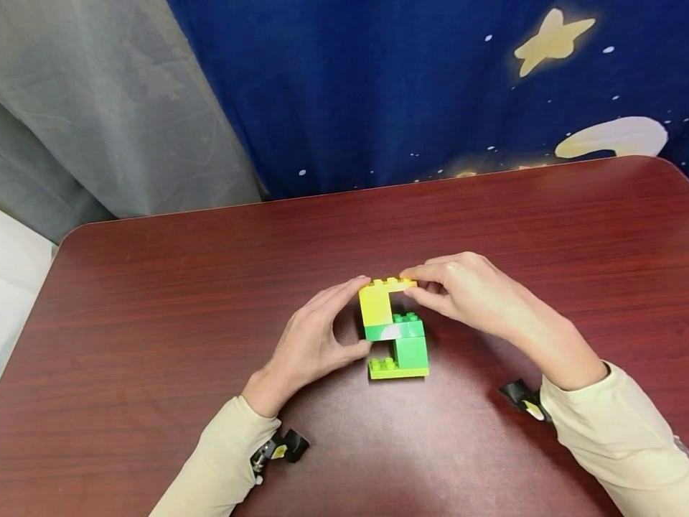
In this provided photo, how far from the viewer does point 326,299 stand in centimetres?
35.3

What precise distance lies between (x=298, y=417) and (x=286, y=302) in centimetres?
15.9

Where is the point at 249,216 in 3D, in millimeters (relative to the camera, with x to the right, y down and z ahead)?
(-160, -78, 555)

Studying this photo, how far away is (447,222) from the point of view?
1.718 ft

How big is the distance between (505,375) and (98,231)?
2.179 ft

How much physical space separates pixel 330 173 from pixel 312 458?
0.424 metres

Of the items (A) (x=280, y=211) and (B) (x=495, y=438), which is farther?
(A) (x=280, y=211)

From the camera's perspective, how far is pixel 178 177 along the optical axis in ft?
1.631

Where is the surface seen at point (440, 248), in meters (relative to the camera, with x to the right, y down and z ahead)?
(0.136, -0.017, 0.501)

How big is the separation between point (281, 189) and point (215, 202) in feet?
0.383

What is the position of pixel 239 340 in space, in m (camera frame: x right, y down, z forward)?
(-0.139, 0.121, 0.437)

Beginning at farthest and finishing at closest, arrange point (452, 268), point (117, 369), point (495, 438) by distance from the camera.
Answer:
point (117, 369) → point (495, 438) → point (452, 268)

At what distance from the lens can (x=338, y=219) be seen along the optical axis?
1.773 ft

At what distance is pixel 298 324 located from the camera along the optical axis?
1.122 ft

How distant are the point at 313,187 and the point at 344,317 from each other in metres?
0.256

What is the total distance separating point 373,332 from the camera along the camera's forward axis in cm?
37.9

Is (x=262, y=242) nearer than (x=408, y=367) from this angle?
No

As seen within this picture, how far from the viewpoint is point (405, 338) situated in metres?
0.378

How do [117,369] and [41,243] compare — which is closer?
[117,369]

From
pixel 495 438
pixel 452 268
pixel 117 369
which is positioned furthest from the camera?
pixel 117 369

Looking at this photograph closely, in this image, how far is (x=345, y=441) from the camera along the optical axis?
36.9cm

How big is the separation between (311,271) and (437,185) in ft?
0.866

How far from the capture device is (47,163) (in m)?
0.525
